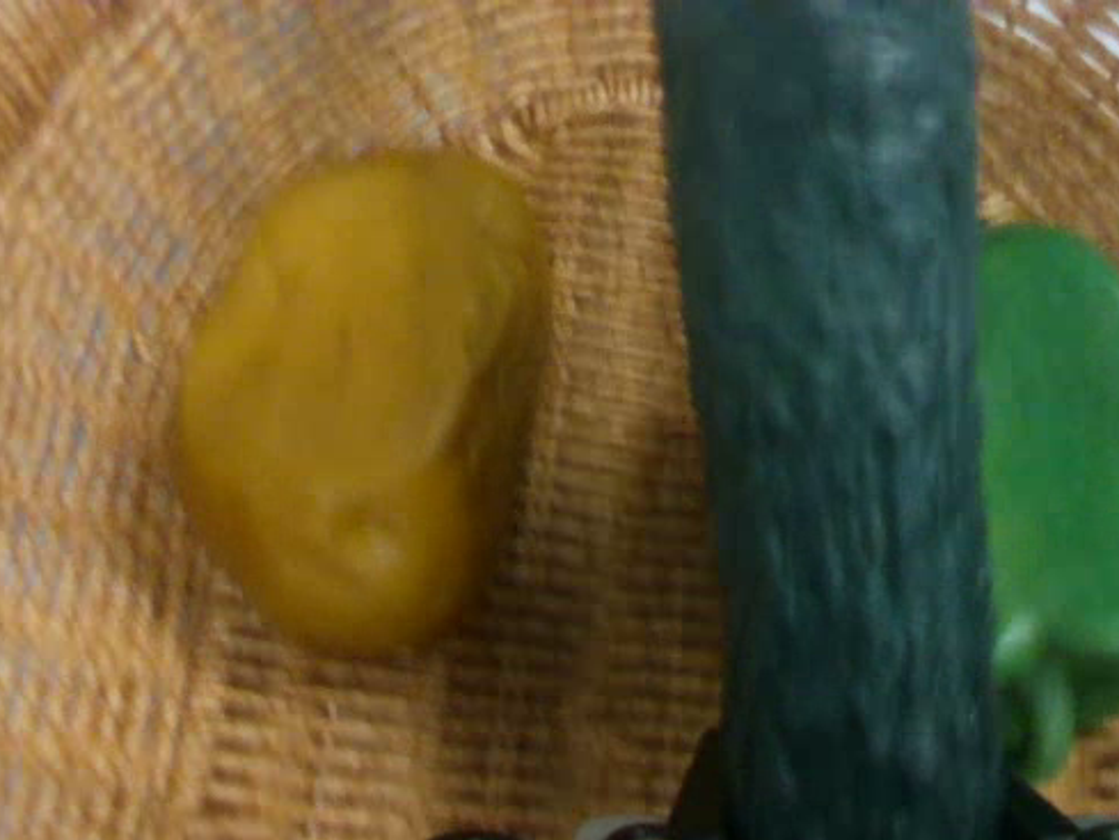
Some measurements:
1. what is distance between the cucumber near (x=852, y=456) and the yellow-brown potato near (x=369, y=392)
(Unit: m) Just the number.
0.097
2. What's the span of the yellow-brown potato along its longest direction (m)? Just the number.
0.082
3. The yellow-brown potato and the cucumber: which of them is farther from the lens?
yellow-brown potato
4. Tell me how wide the yellow-brown potato is. (Unit: m) Just the number.
0.056
